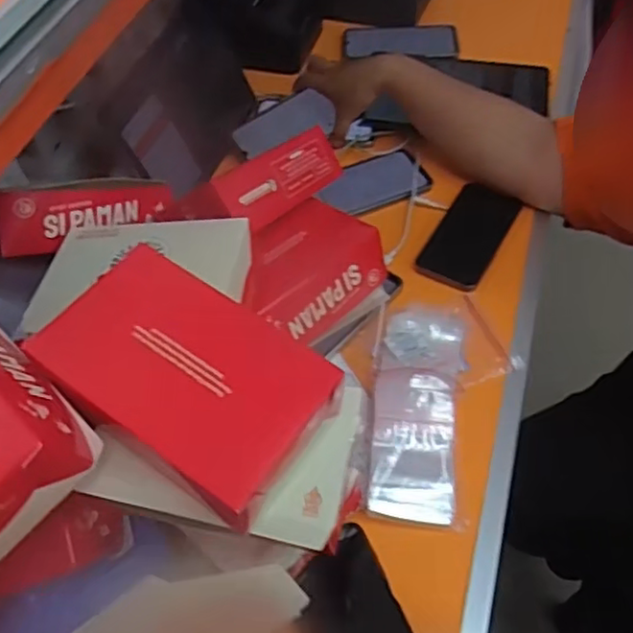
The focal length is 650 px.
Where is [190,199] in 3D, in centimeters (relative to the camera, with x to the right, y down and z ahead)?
(-12.2, -11.3, 62.4)

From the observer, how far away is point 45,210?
0.593m

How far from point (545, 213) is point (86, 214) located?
19.50 inches

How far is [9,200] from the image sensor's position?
57.7 cm

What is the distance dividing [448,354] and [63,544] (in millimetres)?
378

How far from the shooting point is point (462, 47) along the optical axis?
932 mm

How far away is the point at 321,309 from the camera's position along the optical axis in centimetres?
61.5

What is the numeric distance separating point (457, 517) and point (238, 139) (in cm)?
52.6

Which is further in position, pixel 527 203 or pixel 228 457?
pixel 527 203

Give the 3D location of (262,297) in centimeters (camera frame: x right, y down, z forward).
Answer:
(-4.9, -1.7, 58.3)

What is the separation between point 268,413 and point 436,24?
79.0 centimetres

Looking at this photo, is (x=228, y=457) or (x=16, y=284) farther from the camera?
(x=16, y=284)

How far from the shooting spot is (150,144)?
2.392 ft

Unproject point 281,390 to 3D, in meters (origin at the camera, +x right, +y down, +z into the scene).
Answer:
(-0.022, 0.046, 0.399)

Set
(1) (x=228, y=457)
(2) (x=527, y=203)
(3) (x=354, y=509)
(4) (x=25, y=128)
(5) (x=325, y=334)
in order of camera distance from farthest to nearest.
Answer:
(2) (x=527, y=203), (5) (x=325, y=334), (3) (x=354, y=509), (4) (x=25, y=128), (1) (x=228, y=457)

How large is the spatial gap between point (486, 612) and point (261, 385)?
10.75 inches

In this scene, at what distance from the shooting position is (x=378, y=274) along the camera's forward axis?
648 mm

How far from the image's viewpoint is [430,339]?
645 millimetres

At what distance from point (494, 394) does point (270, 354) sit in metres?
0.284

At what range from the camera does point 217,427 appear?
1.277 feet

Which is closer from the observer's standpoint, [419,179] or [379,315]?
[379,315]

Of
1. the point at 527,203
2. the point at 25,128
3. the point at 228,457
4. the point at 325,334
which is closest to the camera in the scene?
the point at 228,457

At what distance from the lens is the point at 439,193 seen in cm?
75.9
